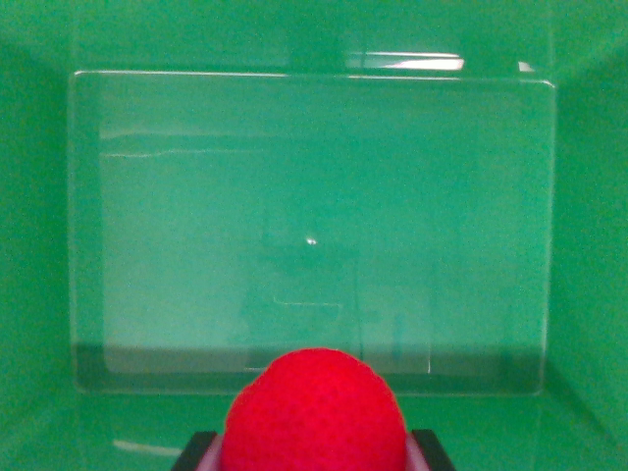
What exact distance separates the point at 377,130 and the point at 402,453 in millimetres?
176

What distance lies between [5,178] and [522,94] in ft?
0.748

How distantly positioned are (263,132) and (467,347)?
0.144 m

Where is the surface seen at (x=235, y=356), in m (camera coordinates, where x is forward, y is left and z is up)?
(0.292, 0.040, -0.056)

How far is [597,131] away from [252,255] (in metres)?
0.164

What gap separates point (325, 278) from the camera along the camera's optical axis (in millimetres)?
290

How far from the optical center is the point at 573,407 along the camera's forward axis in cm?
27.4

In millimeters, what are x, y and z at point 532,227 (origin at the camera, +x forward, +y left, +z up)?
(290, -103, 7)

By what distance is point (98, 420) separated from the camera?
0.275 m

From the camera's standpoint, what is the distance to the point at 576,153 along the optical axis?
27.4 cm

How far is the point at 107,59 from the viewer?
0.275 metres

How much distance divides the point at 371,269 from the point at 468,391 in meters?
0.078

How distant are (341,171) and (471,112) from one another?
67 millimetres

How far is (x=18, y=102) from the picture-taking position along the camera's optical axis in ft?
0.801

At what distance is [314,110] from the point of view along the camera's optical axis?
28.1 cm

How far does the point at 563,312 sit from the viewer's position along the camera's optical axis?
0.934 feet

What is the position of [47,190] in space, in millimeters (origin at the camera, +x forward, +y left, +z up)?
(267, 119, 22)

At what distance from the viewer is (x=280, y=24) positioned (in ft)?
0.890
